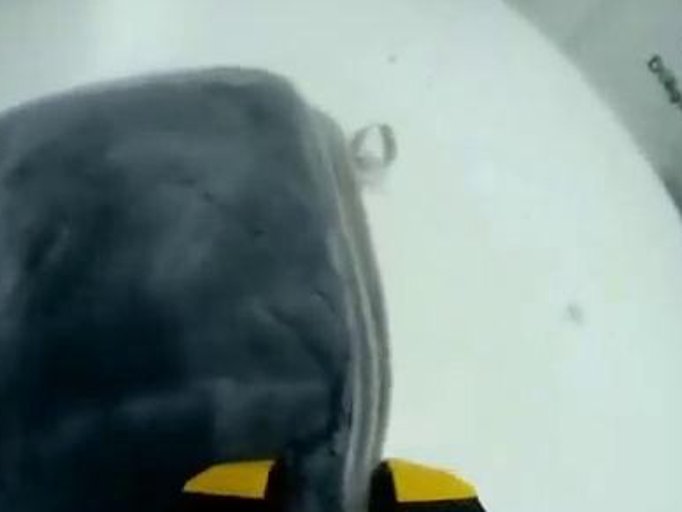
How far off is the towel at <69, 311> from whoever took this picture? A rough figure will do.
Its depth is about 4 in.

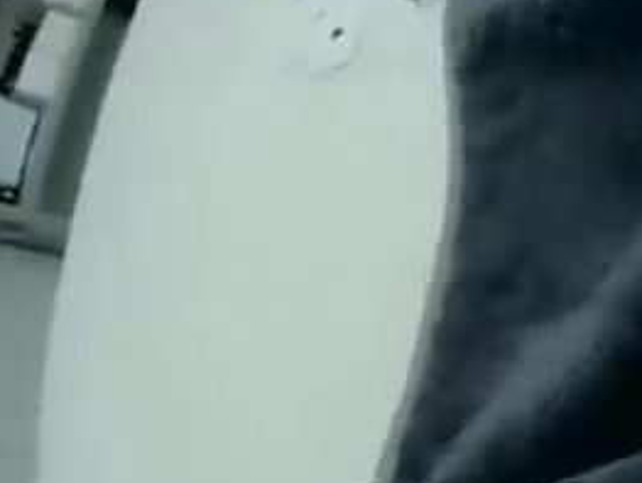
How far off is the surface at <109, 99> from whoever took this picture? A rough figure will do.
Its depth is about 32 in.

